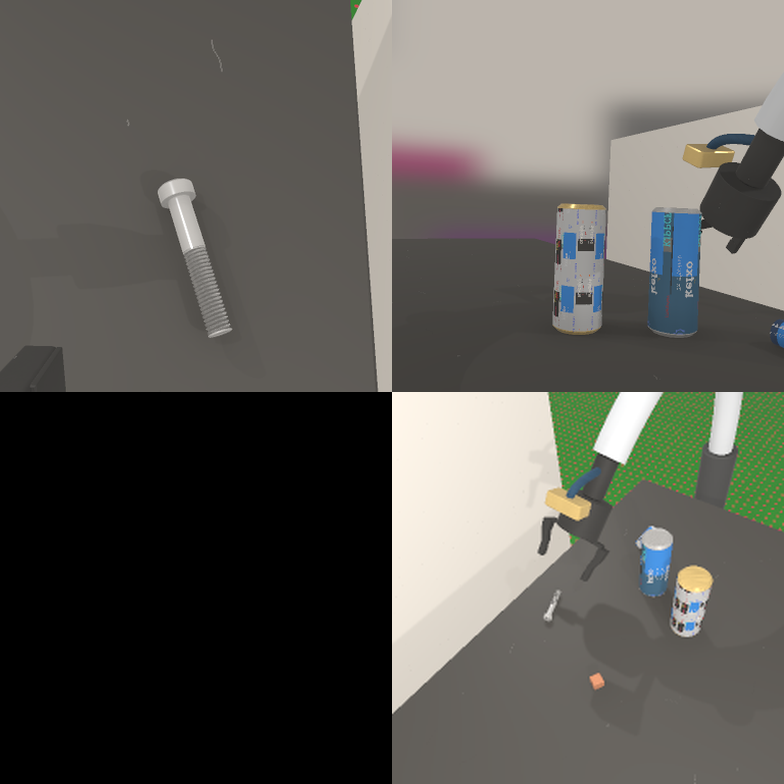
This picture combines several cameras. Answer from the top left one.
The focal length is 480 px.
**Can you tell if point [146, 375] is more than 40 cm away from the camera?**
No.

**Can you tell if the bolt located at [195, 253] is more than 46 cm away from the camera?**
No.

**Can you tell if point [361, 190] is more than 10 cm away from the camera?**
Yes.

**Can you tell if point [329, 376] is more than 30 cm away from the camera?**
No.

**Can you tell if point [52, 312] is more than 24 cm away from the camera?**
No.

